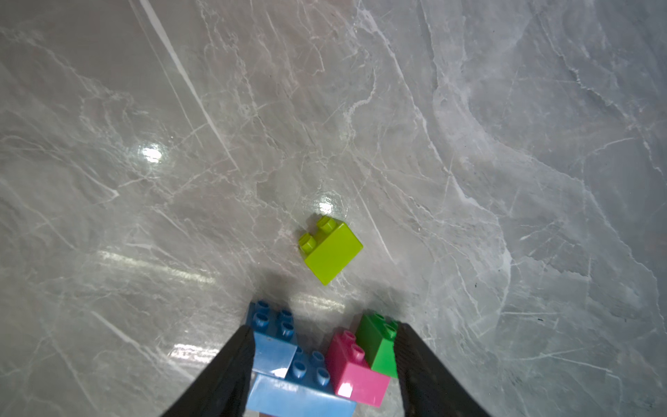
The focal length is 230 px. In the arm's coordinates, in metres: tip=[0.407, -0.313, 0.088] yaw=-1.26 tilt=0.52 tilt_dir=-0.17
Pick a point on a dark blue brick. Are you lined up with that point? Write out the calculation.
Dark blue brick: pixel (274, 324)
Going straight down, the gripper lands at: (300, 280)
Offset right in the image: about -0.019 m
Offset up in the image: about -0.019 m
Image right, in the arm's axes = (cos(yaw), sin(yaw)) = (cos(-1.26), sin(-1.26)) = (0.306, -0.952)
Image up, in the arm's axes = (-sin(yaw), cos(yaw)) = (0.952, 0.306)
Move = offset right * image right + offset up * image up = -0.019 * (0.306, -0.952) + (-0.019) * (0.952, 0.306) = (-0.024, 0.012) m
New position = tip + move = (0.407, -0.313) + (-0.024, 0.012) = (0.383, -0.301) m
Length of the move = sqrt((-0.024)^2 + 0.012^2) = 0.027 m
Lined up (within 0.02 m)? 0.027 >= 0.02, so no
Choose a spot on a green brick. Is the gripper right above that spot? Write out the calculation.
Green brick: pixel (379, 343)
Going straight down, the gripper lands at: (300, 280)
Offset right in the image: about 0.045 m
Offset up in the image: about -0.032 m
Image right, in the arm's axes = (cos(yaw), sin(yaw)) = (cos(-1.26), sin(-1.26)) = (0.306, -0.952)
Image up, in the arm's axes = (-sin(yaw), cos(yaw)) = (0.952, 0.306)
Move = offset right * image right + offset up * image up = 0.045 * (0.306, -0.952) + (-0.032) * (0.952, 0.306) = (-0.017, -0.053) m
New position = tip + move = (0.407, -0.313) + (-0.017, -0.053) = (0.390, -0.366) m
Length of the move = sqrt((-0.017)^2 + (-0.053)^2) = 0.056 m
Lined up (within 0.02 m)? 0.056 >= 0.02, so no
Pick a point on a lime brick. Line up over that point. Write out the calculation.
Lime brick: pixel (331, 251)
Going straight down, the gripper lands at: (300, 280)
Offset right in the image: about 0.013 m
Offset up in the image: about 0.024 m
Image right, in the arm's axes = (cos(yaw), sin(yaw)) = (cos(-1.26), sin(-1.26)) = (0.306, -0.952)
Image up, in the arm's axes = (-sin(yaw), cos(yaw)) = (0.952, 0.306)
Move = offset right * image right + offset up * image up = 0.013 * (0.306, -0.952) + 0.024 * (0.952, 0.306) = (0.027, -0.005) m
New position = tip + move = (0.407, -0.313) + (0.027, -0.005) = (0.434, -0.318) m
Length of the move = sqrt(0.027^2 + (-0.005)^2) = 0.027 m
Already lined up (within 0.02 m)? 0.027 >= 0.02, so no
